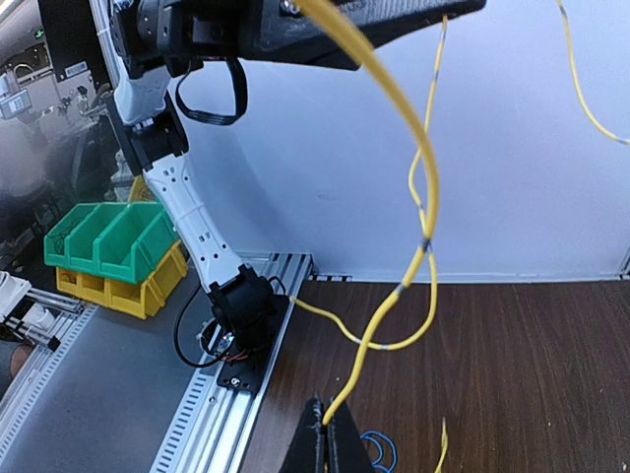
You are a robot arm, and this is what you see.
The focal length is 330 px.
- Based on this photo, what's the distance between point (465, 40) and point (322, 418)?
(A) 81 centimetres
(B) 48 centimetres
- B
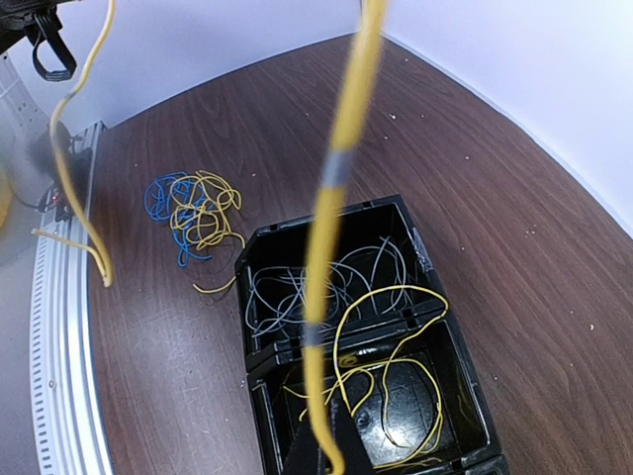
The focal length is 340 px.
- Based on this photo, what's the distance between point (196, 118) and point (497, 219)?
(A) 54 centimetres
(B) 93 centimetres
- A
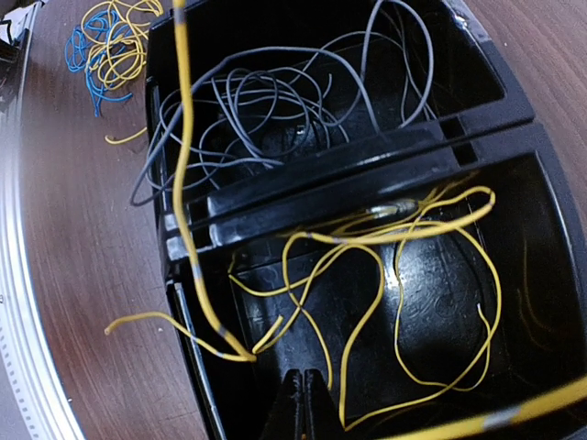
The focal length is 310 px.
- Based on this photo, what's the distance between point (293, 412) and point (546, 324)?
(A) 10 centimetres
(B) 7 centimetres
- A
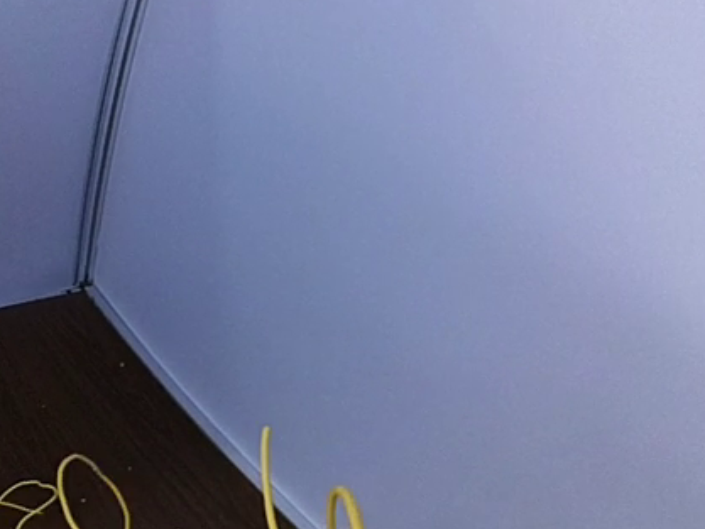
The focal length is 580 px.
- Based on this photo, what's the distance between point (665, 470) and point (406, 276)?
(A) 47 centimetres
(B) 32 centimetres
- B
